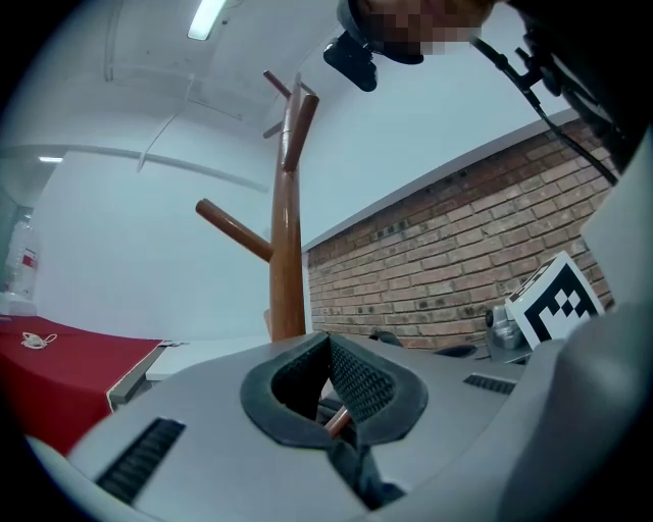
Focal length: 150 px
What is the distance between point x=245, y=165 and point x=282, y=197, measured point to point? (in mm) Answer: That's roughly 1627 millimetres.
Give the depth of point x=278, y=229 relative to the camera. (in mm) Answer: Close to 146 millimetres.
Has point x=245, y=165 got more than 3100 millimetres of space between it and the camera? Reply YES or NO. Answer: NO
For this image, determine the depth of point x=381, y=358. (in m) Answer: Roughly 0.068 metres.
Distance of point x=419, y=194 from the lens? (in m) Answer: Approximately 0.673 metres.
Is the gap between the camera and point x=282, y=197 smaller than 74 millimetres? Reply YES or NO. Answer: NO
